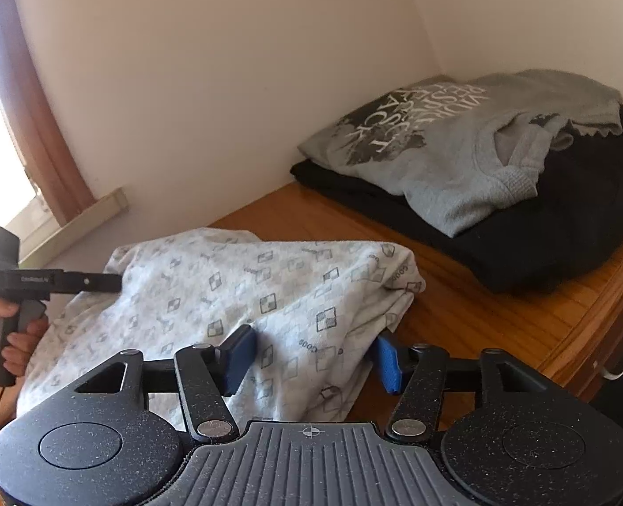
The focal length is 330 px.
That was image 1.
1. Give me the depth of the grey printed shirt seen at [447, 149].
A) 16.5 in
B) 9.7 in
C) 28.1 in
B)
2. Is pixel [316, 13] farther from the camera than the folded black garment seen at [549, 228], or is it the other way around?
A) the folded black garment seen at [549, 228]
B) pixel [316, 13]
B)
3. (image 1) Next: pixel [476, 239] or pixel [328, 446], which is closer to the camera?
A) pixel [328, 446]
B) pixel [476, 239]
A)
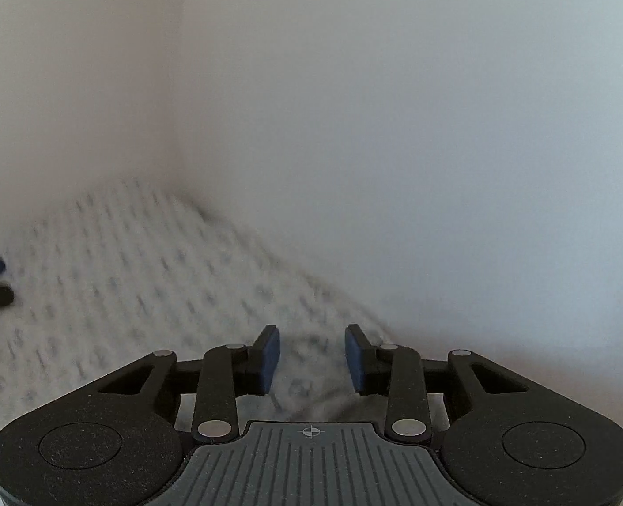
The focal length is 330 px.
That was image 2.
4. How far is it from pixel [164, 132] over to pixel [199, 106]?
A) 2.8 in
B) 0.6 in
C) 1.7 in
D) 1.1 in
C)
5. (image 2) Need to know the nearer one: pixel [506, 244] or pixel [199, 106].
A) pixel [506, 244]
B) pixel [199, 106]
A)
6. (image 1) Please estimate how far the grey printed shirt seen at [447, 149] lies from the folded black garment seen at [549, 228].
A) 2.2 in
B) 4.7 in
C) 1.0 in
B)
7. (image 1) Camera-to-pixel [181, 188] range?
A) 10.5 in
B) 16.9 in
B)
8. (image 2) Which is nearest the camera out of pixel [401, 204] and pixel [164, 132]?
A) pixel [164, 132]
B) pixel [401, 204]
B)
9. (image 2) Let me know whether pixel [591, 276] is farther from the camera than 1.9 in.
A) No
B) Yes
B)
